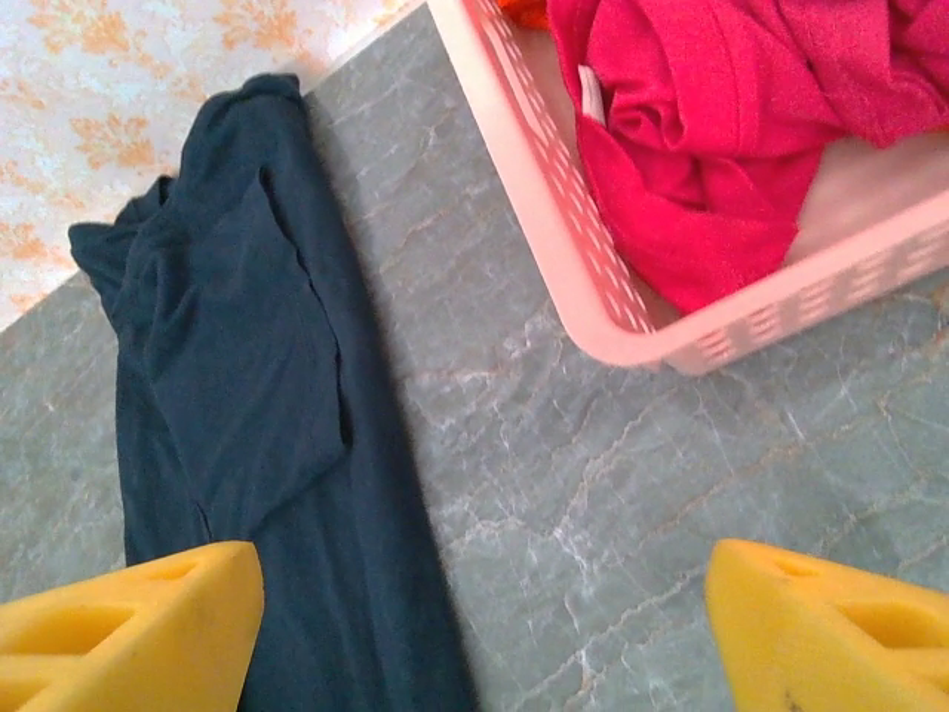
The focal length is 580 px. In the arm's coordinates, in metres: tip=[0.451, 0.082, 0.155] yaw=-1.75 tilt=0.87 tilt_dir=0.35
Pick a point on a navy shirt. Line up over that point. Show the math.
Navy shirt: at (239, 386)
Where the gripper would land: (677, 537)
Error right in the picture ≈ -0.221 m
Error up in the picture ≈ 0.074 m
Picture right, in the arm's axes = (cos(yaw), sin(yaw)) = (cos(-1.75), sin(-1.75)) = (-0.178, -0.984)
Picture up, in the arm's axes = (-sin(yaw), cos(yaw)) = (0.984, -0.178)
Move = error right × picture right + error up × picture up = -0.221 × (-0.178, -0.984) + 0.074 × (0.984, -0.178) = (0.112, 0.204) m
New position = tip + move = (0.451, 0.082) + (0.112, 0.204) = (0.563, 0.286) m
Distance to move = √(0.112² + 0.204²) = 0.233 m
Lined up already (within 0.02 m)? 0.233 ≥ 0.02, so no
